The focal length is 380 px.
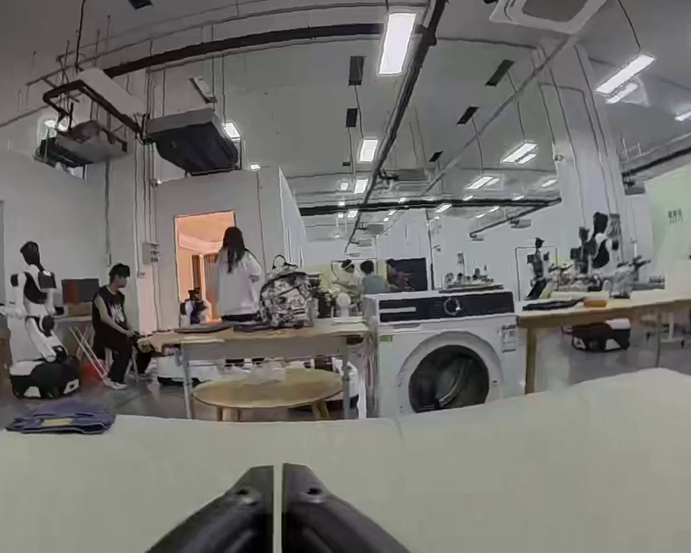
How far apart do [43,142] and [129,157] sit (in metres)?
1.532

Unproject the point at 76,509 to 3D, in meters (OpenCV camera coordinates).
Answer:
(-0.397, 0.359, 0.395)

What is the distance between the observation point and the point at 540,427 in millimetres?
742

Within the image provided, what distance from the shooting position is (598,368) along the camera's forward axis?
3529 mm

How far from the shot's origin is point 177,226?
625.5 cm

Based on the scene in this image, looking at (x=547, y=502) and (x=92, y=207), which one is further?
(x=92, y=207)

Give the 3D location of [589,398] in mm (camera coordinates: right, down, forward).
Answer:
(679, 309, 867)

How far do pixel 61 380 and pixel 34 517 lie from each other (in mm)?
3202

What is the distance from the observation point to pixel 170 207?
6.196 m

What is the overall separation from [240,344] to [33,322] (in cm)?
277.7

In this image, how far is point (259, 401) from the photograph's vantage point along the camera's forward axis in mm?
1511

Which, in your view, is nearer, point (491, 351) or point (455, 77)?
point (491, 351)

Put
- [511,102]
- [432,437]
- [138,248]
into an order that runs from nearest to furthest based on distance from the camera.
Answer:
[432,437] → [138,248] → [511,102]

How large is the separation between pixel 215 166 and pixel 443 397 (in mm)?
5788

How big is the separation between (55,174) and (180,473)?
592.2 centimetres

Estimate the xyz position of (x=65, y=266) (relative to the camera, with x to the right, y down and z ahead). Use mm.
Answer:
(-4101, -213, 4506)

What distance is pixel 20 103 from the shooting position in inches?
156.70

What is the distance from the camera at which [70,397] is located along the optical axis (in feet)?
9.086

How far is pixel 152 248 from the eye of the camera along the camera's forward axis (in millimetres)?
5965

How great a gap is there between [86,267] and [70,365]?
9.210 feet

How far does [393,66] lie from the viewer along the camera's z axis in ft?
13.324

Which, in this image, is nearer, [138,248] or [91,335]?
[91,335]

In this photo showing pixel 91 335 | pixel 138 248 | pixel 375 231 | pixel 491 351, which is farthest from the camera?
pixel 375 231
